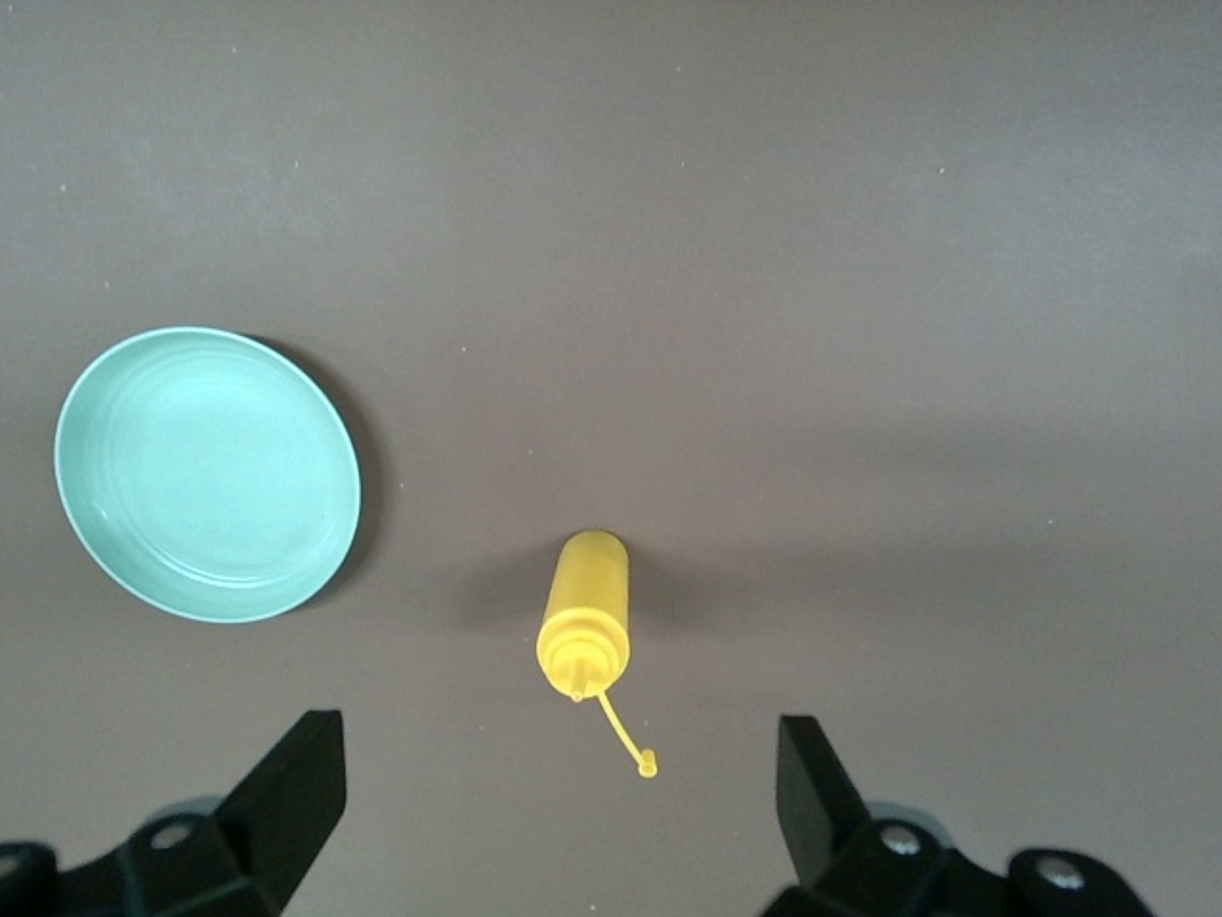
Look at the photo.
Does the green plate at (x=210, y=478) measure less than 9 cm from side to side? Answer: no
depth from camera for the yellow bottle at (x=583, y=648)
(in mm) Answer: 367 mm
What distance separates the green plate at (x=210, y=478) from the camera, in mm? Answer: 497 mm
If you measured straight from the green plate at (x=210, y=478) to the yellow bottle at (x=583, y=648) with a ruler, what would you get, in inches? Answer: 11.8 in
